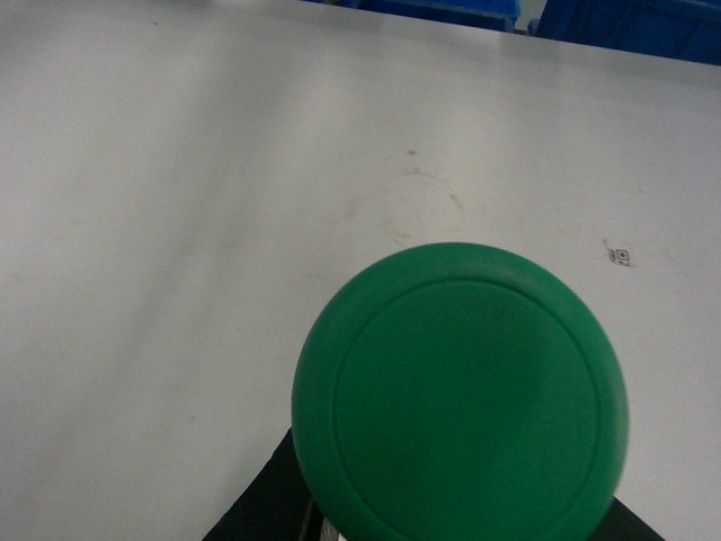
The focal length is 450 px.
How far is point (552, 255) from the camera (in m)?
0.30
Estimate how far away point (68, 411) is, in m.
0.22
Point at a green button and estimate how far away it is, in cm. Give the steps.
Pixel: (459, 397)
Opposite edges: (293, 392), (623, 392)
Span in pixels = 623 - 293 = 330 px
Physical span ≈ 4.6 cm
Depth = focal length × physical span / span in pixels = 450 × 4.6 / 330 = 6.3 cm
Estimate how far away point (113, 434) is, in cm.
22.0
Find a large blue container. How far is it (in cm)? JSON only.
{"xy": [674, 28], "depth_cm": 61.3}
